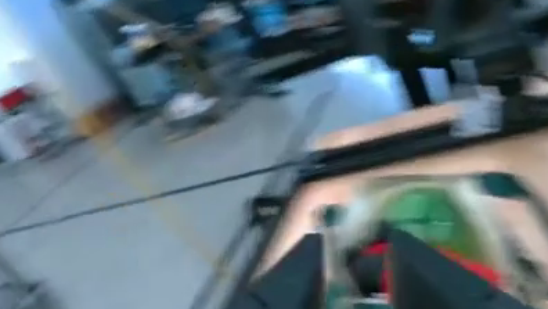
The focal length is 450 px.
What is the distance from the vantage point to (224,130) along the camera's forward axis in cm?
435.6

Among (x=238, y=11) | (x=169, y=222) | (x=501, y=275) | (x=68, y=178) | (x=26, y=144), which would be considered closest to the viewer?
(x=501, y=275)

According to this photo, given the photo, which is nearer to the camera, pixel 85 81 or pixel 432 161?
pixel 432 161

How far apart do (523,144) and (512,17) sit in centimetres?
17.2

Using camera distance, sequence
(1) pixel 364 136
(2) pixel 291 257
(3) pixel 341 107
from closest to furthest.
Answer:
(2) pixel 291 257
(1) pixel 364 136
(3) pixel 341 107

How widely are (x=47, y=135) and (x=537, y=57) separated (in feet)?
20.000

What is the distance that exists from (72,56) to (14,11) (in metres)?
0.730

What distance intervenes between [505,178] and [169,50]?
14.638ft

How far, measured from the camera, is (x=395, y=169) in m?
0.694

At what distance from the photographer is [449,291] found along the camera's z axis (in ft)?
0.231

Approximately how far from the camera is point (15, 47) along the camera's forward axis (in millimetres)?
5410

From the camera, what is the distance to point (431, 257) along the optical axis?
0.086m

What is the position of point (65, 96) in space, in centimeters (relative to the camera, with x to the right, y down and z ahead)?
(-253.9, -70.8, 570.5)

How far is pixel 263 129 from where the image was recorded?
3.919 metres

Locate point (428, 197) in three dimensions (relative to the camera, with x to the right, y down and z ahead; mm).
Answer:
(135, 37, 380)

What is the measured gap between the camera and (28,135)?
572.9cm

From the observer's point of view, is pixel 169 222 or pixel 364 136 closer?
pixel 364 136

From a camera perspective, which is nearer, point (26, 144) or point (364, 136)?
point (364, 136)

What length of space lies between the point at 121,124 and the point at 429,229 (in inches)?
243.49

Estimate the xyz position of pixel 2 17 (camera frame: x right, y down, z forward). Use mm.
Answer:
(-3025, -1527, 5264)

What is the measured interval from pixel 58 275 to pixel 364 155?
305.1 cm

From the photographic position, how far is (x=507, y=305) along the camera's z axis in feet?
0.212

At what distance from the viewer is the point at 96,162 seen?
5.346 m
